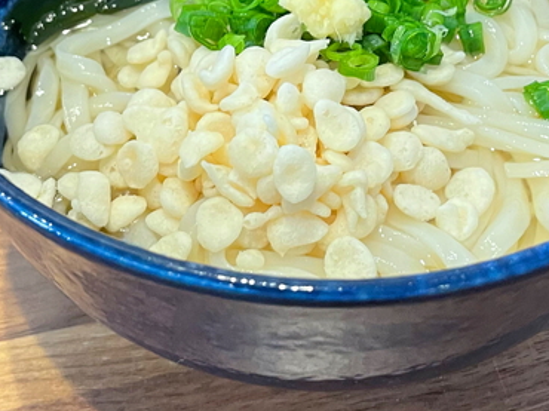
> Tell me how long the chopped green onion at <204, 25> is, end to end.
1.0 cm
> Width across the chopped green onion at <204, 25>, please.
0.7 cm
